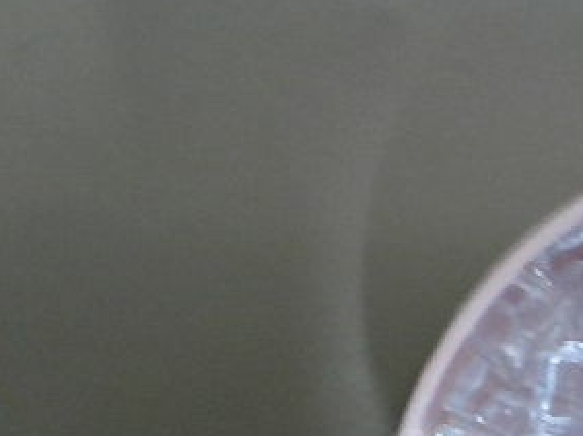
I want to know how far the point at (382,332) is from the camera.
0.316 m
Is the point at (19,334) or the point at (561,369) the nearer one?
the point at (561,369)
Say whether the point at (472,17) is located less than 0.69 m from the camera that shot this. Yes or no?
yes
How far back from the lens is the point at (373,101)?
0.304 m
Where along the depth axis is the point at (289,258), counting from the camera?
0.314 m
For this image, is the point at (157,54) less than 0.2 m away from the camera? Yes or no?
no
